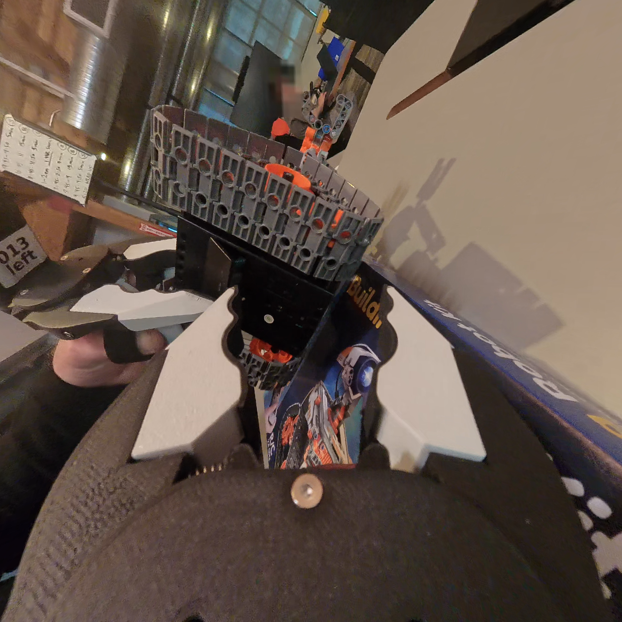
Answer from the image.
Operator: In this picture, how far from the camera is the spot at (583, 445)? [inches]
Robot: 3.0 in
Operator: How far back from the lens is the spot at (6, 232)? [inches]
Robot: 7.0 in
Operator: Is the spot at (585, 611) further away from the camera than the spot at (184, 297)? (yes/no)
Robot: no
